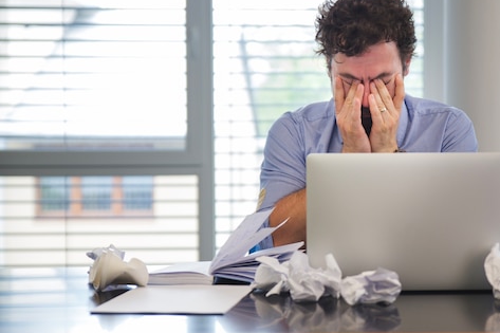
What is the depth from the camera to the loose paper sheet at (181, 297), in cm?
107.8
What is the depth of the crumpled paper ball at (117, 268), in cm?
119.0
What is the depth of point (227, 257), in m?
1.242
